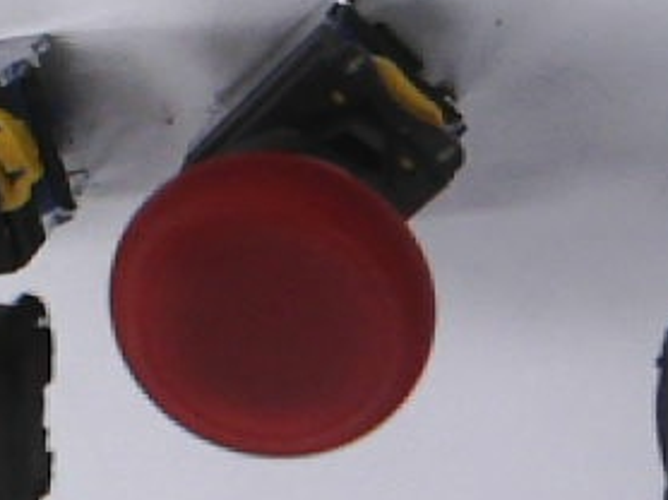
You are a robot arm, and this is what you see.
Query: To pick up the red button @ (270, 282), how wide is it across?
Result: 37 millimeters
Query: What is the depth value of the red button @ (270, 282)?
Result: 133 millimeters
